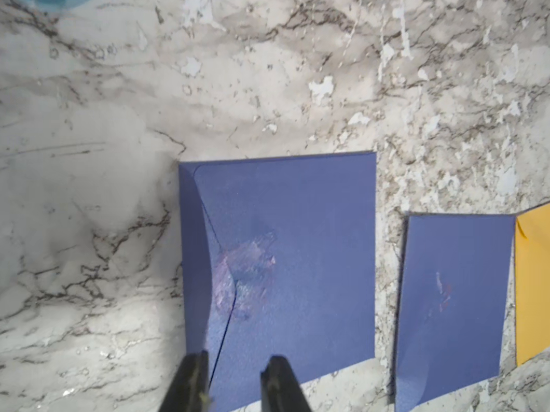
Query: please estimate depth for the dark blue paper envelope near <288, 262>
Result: 0.170 metres
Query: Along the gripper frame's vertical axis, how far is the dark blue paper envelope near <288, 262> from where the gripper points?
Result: down by 0.026 metres
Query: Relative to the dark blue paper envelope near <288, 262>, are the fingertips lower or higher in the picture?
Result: lower
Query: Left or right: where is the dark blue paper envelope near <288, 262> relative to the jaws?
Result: right
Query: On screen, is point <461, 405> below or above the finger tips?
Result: below
